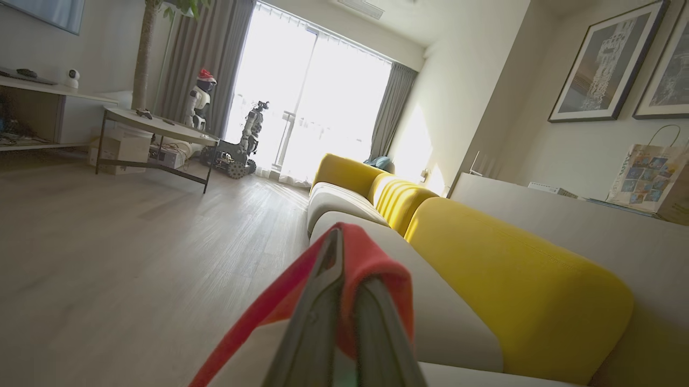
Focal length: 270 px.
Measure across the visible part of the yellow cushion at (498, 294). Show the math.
Real size: about 74.8 cm
Edge pixels: (428, 262), (613, 346)
Size in pixels = sqrt((613 - 428)^2 + (346 - 262)^2) = 203 px
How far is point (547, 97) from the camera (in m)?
1.939
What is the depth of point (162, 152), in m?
2.610
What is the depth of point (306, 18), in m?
3.772
